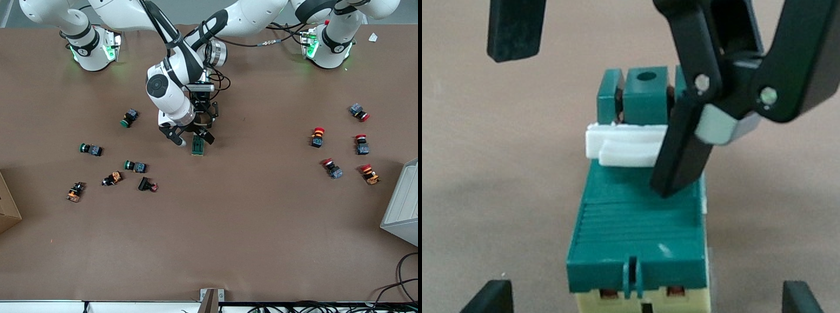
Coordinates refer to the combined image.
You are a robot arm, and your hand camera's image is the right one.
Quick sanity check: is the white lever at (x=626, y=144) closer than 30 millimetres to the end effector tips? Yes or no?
no
